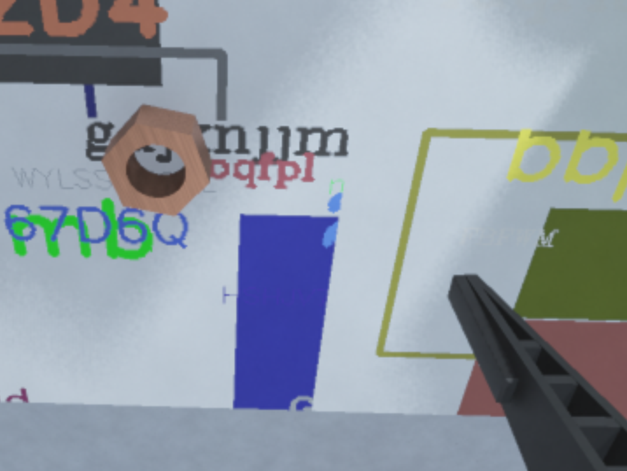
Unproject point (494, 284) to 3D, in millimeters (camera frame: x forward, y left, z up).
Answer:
(256, -73, -20)

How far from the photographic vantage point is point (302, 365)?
27.3 centimetres

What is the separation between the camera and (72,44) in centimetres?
18.0

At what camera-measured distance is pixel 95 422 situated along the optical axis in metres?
1.300

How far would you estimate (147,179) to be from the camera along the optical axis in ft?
0.668

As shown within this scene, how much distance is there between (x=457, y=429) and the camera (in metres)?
1.408

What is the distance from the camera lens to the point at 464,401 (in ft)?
0.971

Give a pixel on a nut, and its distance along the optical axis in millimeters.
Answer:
[147, 182], 202 millimeters

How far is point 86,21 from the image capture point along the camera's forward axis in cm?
17.6

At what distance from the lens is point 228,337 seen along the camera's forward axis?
0.259 m
